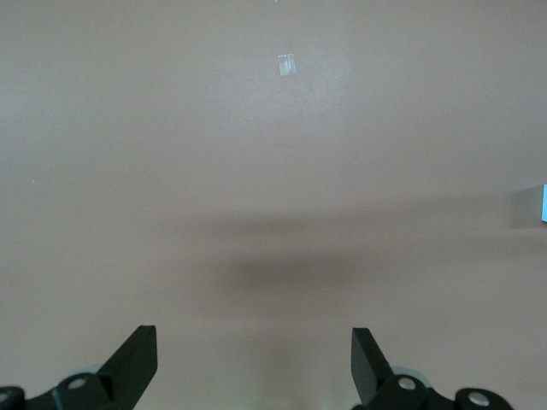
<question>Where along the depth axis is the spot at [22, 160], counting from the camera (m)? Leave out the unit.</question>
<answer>0.555</answer>
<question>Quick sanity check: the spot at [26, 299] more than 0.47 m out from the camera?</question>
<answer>yes</answer>
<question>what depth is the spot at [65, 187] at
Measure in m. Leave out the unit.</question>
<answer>0.561</answer>
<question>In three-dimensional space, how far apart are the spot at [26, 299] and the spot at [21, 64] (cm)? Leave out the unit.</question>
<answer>40.9</answer>
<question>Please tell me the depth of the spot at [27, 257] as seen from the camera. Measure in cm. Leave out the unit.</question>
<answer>58.9</answer>
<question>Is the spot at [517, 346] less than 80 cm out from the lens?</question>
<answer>yes</answer>
